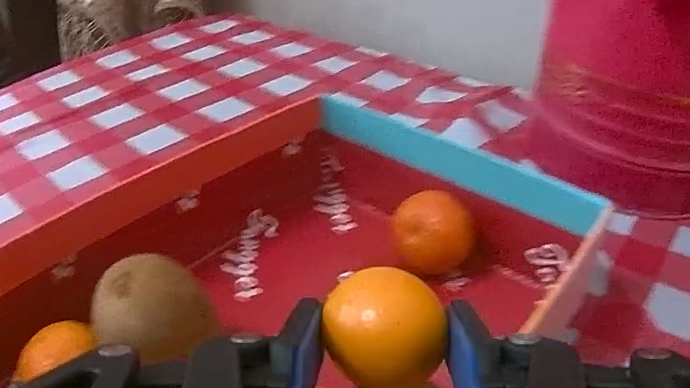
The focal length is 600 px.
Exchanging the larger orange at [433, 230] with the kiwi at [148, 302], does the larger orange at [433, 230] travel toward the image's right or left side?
left
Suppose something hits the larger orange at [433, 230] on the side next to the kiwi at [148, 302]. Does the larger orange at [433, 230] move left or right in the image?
right
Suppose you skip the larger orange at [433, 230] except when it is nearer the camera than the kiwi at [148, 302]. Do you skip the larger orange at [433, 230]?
yes
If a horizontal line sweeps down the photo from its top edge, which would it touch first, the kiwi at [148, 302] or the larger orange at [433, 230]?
the larger orange
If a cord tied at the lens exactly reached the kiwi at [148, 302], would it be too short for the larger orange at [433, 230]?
yes
